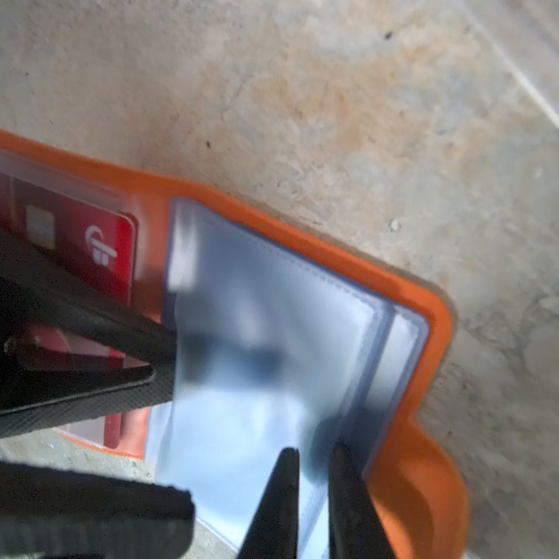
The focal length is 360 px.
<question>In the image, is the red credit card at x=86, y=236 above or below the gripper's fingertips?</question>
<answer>above</answer>
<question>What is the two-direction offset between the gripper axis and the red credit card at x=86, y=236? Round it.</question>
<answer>left by 0.06 meters, up by 0.05 meters</answer>
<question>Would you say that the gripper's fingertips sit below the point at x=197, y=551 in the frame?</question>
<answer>no</answer>
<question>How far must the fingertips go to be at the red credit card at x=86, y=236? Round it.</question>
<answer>0.08 meters</answer>
